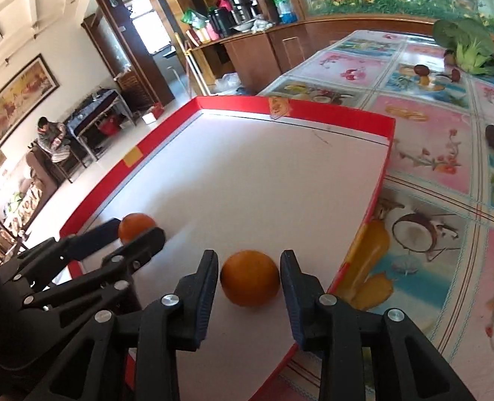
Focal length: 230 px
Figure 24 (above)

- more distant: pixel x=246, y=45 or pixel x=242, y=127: pixel x=246, y=45
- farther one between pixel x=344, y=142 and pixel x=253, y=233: pixel x=344, y=142
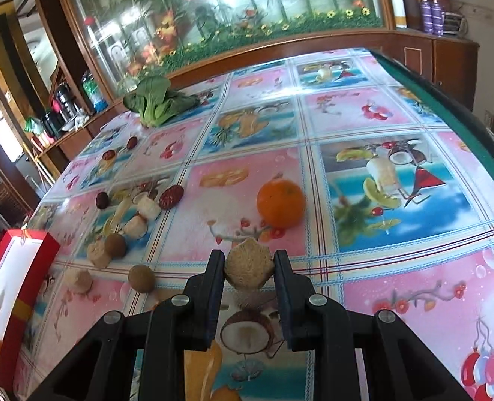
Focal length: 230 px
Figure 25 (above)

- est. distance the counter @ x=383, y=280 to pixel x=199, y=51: 1.382 m
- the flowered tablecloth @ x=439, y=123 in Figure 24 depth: 0.166 m
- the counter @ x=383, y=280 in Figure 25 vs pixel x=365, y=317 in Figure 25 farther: the counter @ x=383, y=280 in Figure 25
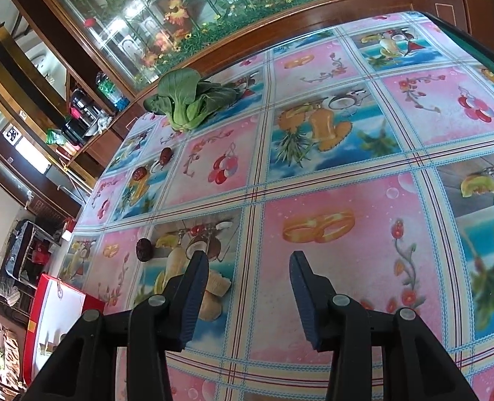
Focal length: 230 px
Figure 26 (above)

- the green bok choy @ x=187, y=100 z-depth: 0.327 m
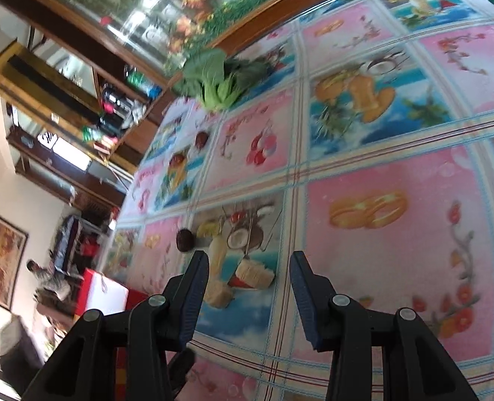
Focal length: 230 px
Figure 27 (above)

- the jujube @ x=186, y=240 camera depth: 0.237 m
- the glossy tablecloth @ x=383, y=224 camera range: 0.121 m
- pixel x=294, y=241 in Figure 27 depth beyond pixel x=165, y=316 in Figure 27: 0.088 m
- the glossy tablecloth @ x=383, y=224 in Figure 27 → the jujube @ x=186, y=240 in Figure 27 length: 0.188 m
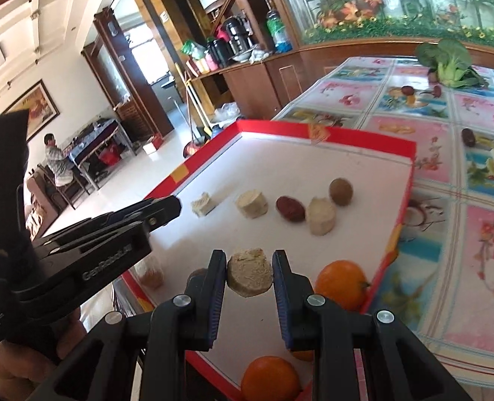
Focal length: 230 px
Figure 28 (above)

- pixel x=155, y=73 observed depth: 4.089 m
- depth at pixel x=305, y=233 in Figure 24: 0.144 m
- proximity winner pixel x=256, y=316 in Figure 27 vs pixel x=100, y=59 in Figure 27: pixel x=256, y=316 in Figure 27
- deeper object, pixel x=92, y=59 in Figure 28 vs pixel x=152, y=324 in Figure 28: pixel x=92, y=59 in Figure 28
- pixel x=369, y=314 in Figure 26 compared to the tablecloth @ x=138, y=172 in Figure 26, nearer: pixel x=369, y=314 in Figure 26
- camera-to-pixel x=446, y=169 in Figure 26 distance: 0.125 m
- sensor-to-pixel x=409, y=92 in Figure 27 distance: 0.140 m
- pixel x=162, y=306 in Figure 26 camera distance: 0.072 m
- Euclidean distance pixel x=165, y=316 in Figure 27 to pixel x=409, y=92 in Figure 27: 0.218 m
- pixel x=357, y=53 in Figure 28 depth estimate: 1.000 m
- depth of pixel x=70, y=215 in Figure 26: 2.869 m
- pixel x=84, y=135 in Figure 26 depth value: 1.362 m
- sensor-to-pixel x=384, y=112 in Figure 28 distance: 0.293 m
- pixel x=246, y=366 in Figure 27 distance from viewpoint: 0.135 m
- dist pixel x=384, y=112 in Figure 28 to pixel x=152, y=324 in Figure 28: 0.377 m
